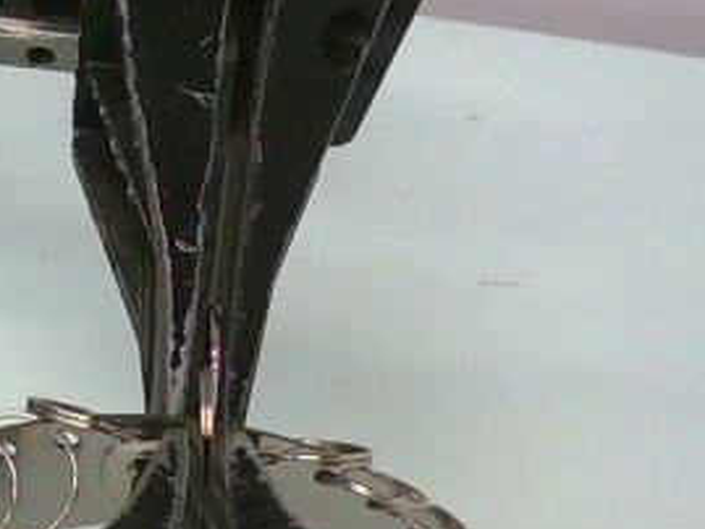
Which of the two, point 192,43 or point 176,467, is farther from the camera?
point 192,43

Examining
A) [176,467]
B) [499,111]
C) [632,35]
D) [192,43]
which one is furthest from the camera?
[632,35]

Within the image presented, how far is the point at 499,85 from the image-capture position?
2.360ft

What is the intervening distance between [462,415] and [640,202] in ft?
0.741

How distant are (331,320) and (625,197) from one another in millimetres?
237

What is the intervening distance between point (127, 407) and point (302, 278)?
0.130 meters

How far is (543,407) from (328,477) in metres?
0.352

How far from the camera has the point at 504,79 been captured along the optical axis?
72.6 centimetres

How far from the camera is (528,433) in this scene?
529mm

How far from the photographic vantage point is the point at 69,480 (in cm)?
18.8

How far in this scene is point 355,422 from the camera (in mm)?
501

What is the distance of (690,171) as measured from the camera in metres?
0.711

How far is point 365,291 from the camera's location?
1.837 feet

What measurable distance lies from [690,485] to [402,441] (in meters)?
0.152

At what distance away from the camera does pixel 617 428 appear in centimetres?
54.7

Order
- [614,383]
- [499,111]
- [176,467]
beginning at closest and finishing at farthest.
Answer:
[176,467] < [614,383] < [499,111]

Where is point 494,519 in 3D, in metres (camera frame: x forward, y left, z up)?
(0.488, -0.066, -0.120)

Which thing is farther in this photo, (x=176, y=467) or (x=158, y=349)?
(x=158, y=349)

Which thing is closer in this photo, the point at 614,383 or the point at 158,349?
the point at 158,349

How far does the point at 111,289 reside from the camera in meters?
0.508

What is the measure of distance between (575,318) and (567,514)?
5.03 inches

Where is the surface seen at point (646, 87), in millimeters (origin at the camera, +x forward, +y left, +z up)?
(765, -204, 123)

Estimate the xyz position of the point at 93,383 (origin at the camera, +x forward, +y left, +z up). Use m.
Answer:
(0.470, 0.122, -0.056)
